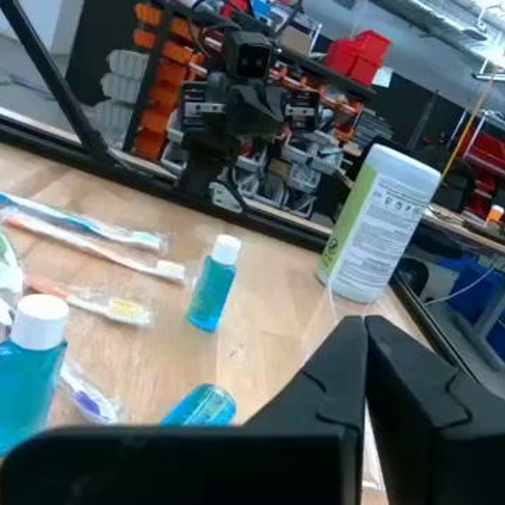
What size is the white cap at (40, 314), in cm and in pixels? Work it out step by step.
Actual size ≈ 2.8 cm
Edge pixels: (33, 350), (45, 295)
Size in the image = sqrt((45 - 33)^2 + (350 - 295)^2) = 56 px
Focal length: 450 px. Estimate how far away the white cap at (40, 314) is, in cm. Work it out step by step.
Distance = focal length * actual size / size in the image = 450 * 2.8 / 56 = 22.5 cm
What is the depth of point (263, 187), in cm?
238.4
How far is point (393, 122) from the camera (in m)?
5.193
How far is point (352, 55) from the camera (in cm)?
222.0
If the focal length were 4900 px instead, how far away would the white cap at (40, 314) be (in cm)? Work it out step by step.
Distance = focal length * actual size / size in the image = 4900 * 2.8 / 56 = 245.0 cm
